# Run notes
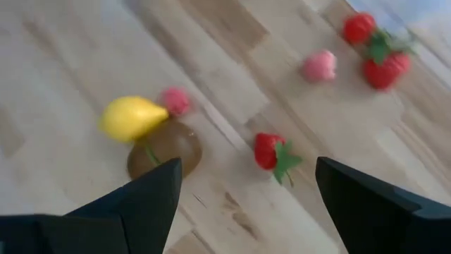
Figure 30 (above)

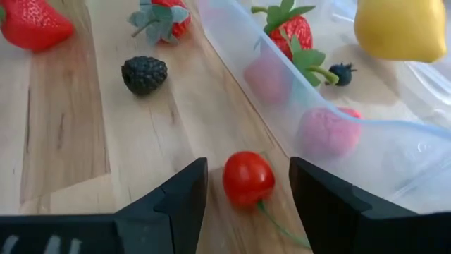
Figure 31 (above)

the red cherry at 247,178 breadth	2.4 centimeters
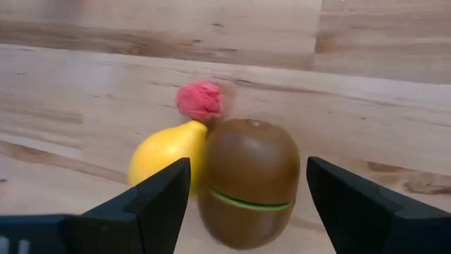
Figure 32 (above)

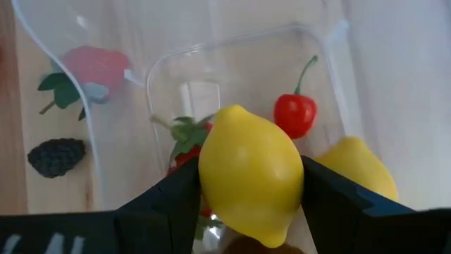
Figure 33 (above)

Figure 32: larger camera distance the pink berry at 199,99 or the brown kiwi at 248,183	The pink berry
